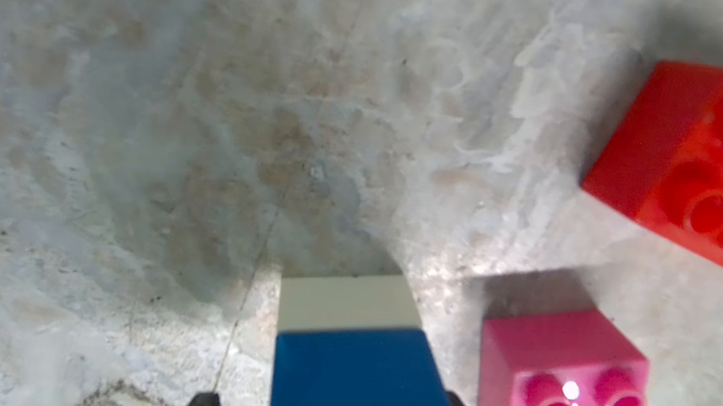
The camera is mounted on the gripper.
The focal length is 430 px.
The real-world length of the white brick at (343,302) comes to approximately 1.3 in.
Taking depth into account, the dark blue square brick at (354,395) and the white brick at (343,302) are 1.0 in apart.
The white brick at (343,302) appears at a camera distance of 4.1 in.
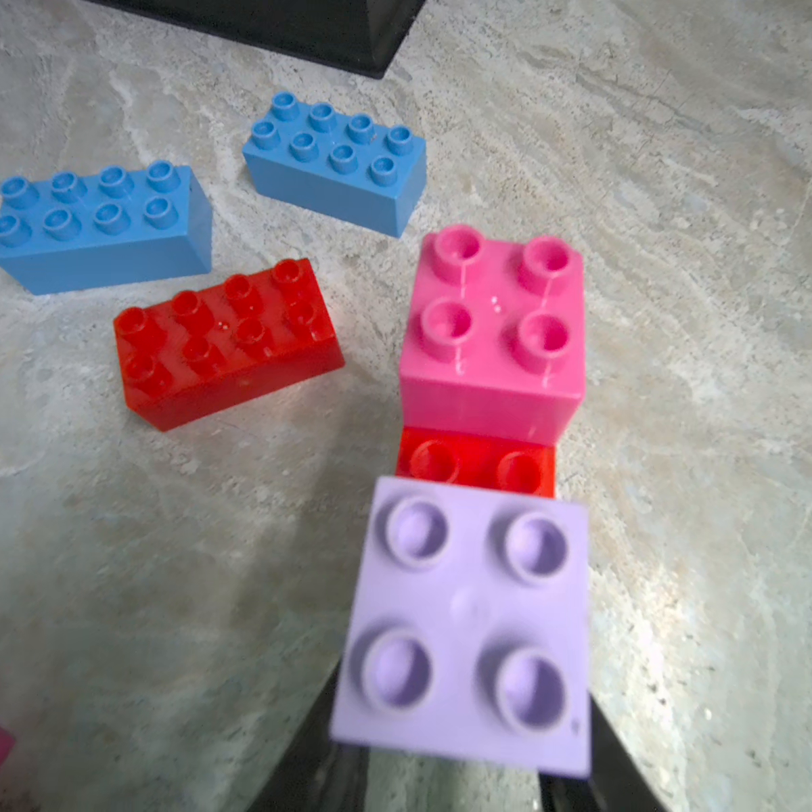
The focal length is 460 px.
The real-world length of the loose red brick at (225,344) comes to approximately 2.4 in.
Taking depth into account, the blue brick at (99,225) and the pink brick at (492,336) are 6.0 in apart.
The blue brick at (99,225) appears at a camera distance of 5.9 in.
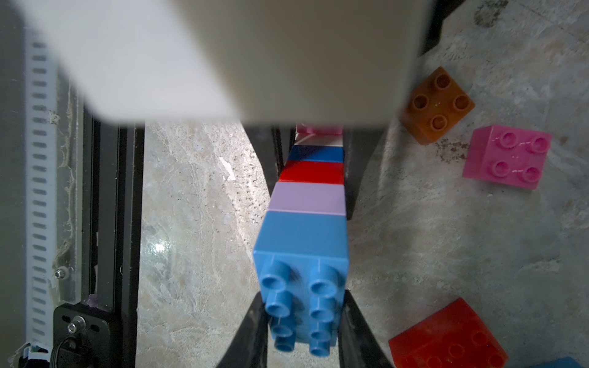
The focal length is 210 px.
The real-world length of the light blue brick at (302,239) comes to approximately 2.1 in.
The light blue brick at (302,239) appears at a camera distance of 2.9 in.
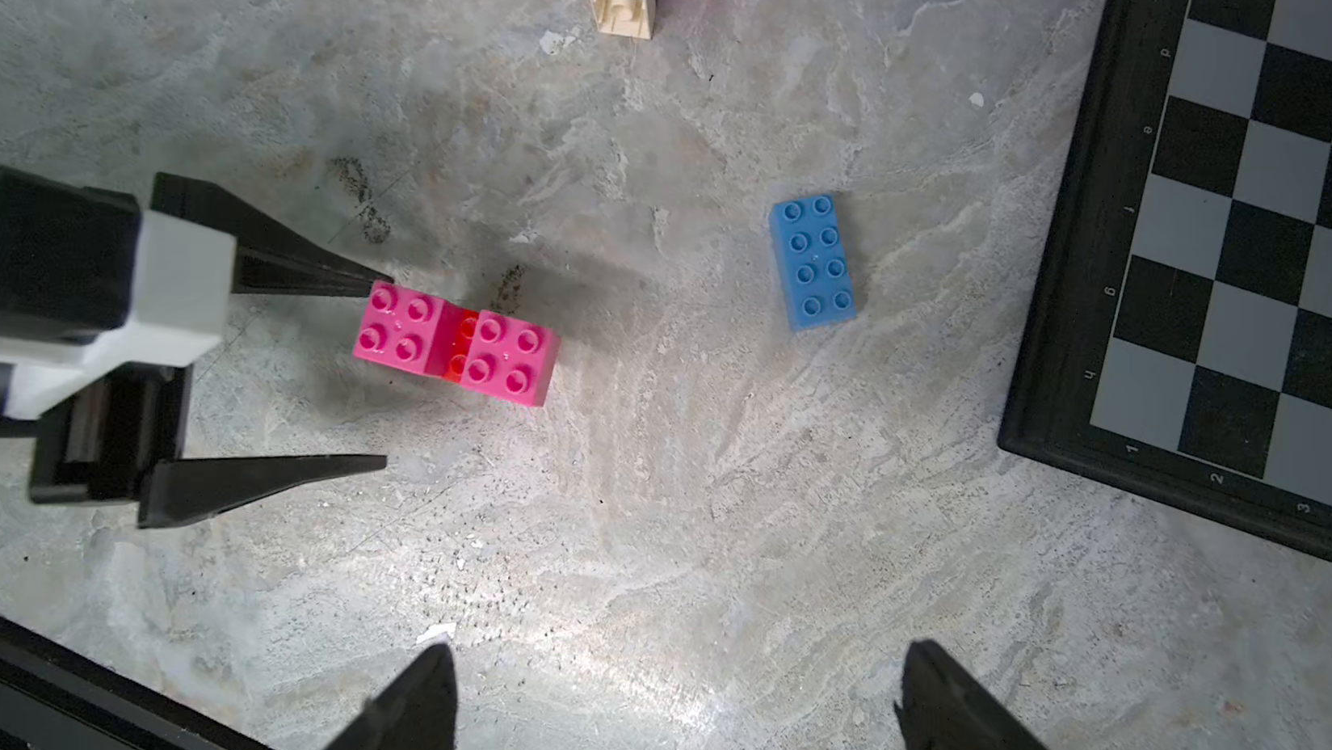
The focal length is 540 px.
The real-world length of the blue brick at (811,264) comes to approximately 2.5 in.
The blue brick at (811,264) appears at a camera distance of 11.0 in.
